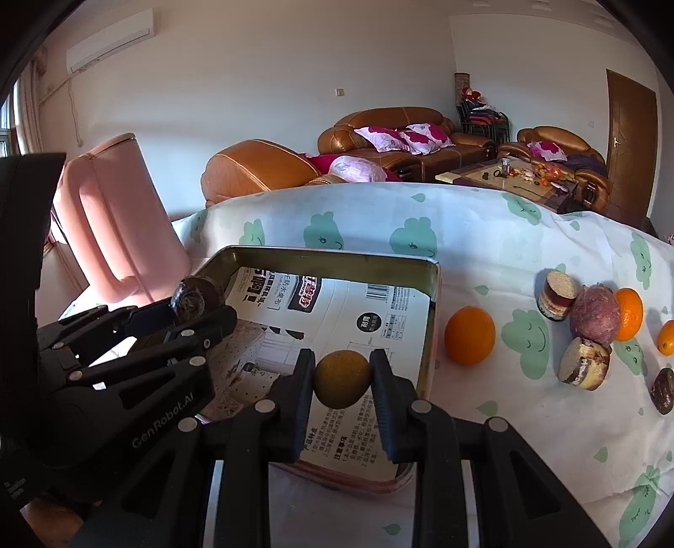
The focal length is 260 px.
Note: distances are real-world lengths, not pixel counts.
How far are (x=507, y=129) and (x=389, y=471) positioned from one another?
4411 millimetres

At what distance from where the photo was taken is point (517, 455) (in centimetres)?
4.9

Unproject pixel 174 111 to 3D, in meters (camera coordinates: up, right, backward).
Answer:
(1.460, -1.354, -1.411)

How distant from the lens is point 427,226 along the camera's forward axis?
0.225 meters

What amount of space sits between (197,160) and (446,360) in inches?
92.90

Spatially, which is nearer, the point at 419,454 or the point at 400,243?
the point at 419,454

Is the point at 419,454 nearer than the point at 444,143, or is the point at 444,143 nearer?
the point at 419,454

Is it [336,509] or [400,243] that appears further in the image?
[400,243]

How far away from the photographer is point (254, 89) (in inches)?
66.94

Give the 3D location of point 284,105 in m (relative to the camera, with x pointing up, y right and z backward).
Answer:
(1.738, -0.524, -1.939)

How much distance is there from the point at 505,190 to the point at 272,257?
4.965 ft

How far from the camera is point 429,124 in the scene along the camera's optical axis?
2.424 meters

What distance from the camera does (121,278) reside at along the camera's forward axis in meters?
0.220

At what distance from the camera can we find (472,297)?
0.203 metres

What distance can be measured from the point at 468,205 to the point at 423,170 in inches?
81.46

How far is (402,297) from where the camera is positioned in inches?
8.15

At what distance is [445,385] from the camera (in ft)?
0.492

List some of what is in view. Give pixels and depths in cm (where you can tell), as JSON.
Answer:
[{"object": "purple fruit", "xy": [595, 317]}, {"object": "yellow-brown round fruit", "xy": [341, 379], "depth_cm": 10.0}, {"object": "orange", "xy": [470, 335], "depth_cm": 14.4}]
